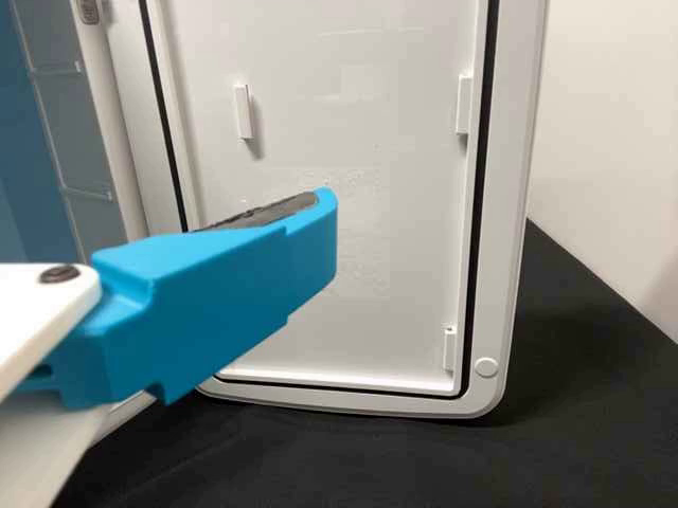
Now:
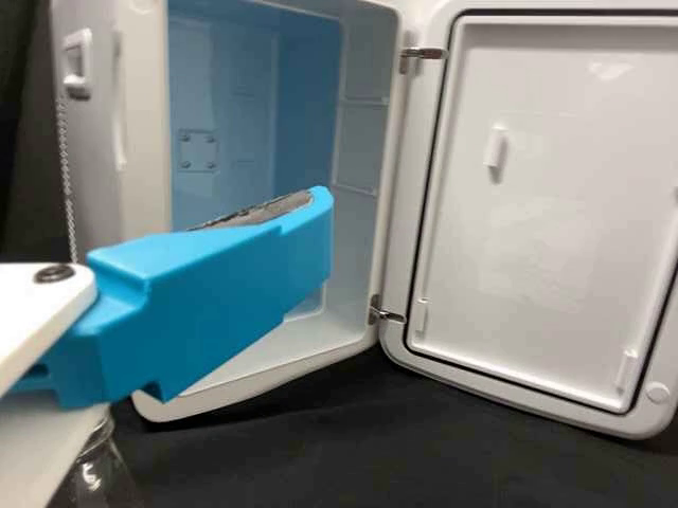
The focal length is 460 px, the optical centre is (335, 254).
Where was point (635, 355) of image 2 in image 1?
[455, 331]
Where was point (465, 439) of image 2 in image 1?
[290, 483]
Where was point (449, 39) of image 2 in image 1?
out of view
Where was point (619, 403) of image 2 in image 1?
[451, 386]
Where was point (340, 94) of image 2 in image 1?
[28, 64]
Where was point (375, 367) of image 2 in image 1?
[184, 410]
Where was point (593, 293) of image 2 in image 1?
[398, 271]
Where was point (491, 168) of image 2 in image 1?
[247, 141]
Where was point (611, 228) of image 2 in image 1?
[398, 191]
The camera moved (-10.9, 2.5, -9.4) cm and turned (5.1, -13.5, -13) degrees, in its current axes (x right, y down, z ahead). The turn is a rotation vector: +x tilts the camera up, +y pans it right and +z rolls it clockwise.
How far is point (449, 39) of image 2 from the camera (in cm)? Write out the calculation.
Same point in image 1: out of view, so can't triangulate
Estimated depth ≈ 40.5 cm
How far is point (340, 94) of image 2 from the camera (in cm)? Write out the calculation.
Same point in image 1: (28, 64)
Lens distortion: small
Corrected for the turn = (28, 64) rotated by (-5.1, 13.5, 13) degrees = (210, 83)
Shift in x = 210 − 340 = -130 px
Pixels from centre = 210 − 335 = -125 px
Depth = (focal length × move right − pixels from centre × move ahead) / shift = (460 × (-10.9) − (-125) × (-9.4)) / (-130) = (-5014 − 1175) / (-130) = -6189 / (-130) = 47.6 cm
